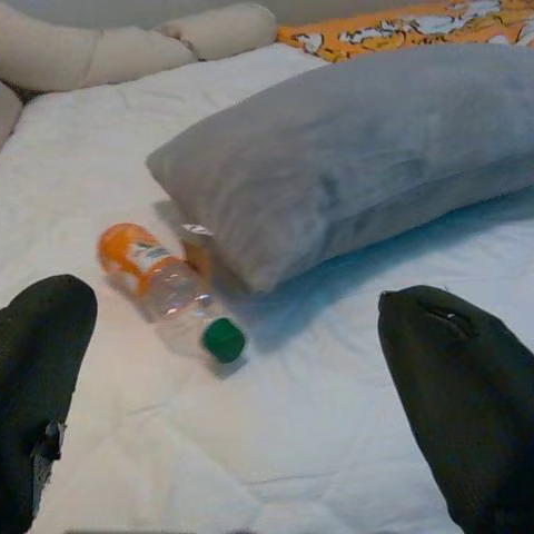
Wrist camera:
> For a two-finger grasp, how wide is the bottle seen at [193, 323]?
5.5 cm
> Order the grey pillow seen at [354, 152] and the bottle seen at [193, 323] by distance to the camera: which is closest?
The grey pillow
